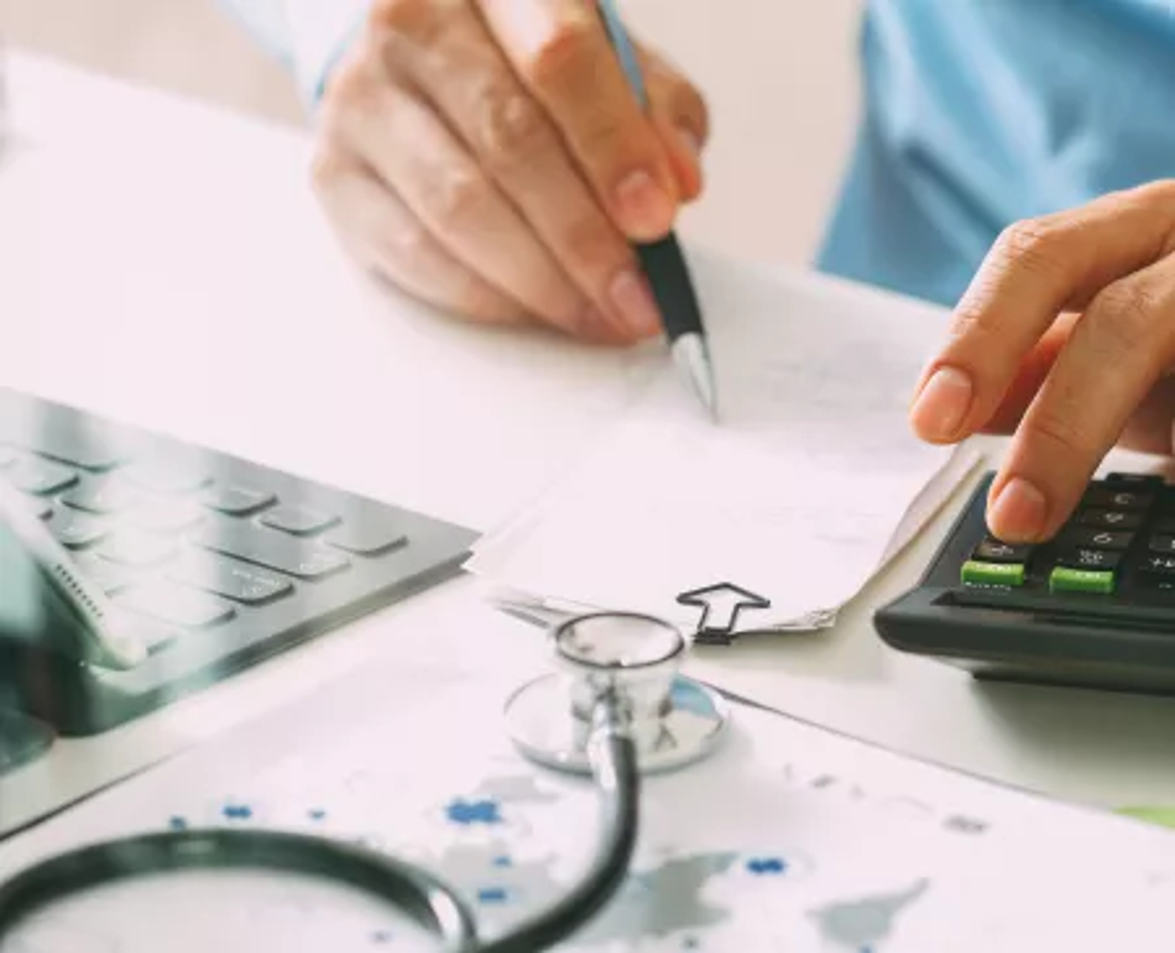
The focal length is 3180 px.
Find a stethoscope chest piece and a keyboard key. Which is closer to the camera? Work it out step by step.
Stethoscope chest piece: pixel (625, 677), depth ≈ 66.3 cm
Keyboard key: pixel (270, 549), depth ≈ 74.6 cm
Comparison: 66.3 < 74.6
Closer: stethoscope chest piece
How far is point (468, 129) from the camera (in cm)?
95.6
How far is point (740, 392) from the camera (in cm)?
88.9
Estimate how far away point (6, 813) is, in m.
0.642
